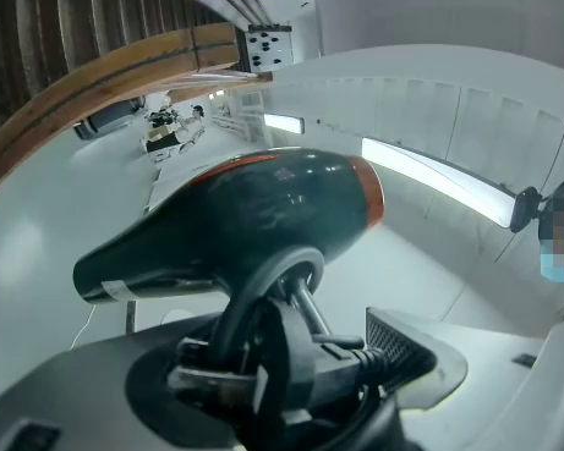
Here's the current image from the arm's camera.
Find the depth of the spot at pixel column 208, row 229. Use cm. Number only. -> 10.0
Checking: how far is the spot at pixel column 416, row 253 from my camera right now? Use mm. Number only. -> 1160
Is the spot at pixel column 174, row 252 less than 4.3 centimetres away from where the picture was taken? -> no
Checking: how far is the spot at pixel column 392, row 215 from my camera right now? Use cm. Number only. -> 151.8
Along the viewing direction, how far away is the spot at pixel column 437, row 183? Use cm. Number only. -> 90.2
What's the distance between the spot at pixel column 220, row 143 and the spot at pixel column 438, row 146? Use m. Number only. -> 4.273
